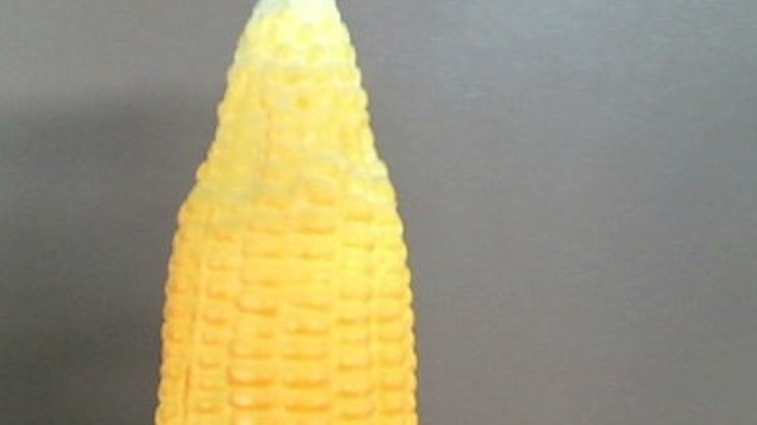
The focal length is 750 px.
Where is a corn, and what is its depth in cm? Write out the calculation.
Location: (286, 420)
Opposite edges: (163, 367), (414, 367)
Size in pixels = 414 - 163 = 251 px
Physical size ≈ 4.2 cm
Depth = focal length · physical size / size in pixels = 750 · 4.2 / 251 = 12.5 cm
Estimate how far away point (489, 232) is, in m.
0.38
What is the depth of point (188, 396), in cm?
12.2
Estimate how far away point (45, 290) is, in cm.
38.8
